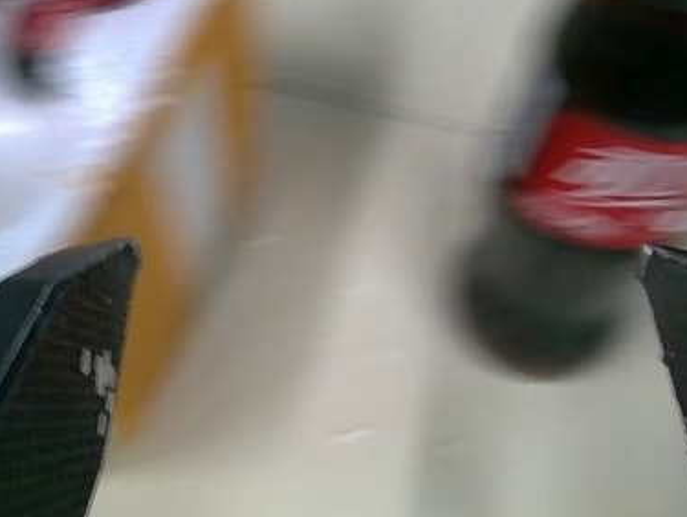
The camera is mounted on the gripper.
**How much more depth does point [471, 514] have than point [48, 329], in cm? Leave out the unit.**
14.5

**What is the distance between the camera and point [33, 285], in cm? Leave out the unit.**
7.3

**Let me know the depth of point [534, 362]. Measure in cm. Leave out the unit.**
24.1

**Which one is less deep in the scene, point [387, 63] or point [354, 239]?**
point [354, 239]

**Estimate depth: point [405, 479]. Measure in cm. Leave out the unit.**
21.9

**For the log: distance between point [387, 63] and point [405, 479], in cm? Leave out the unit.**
17.9

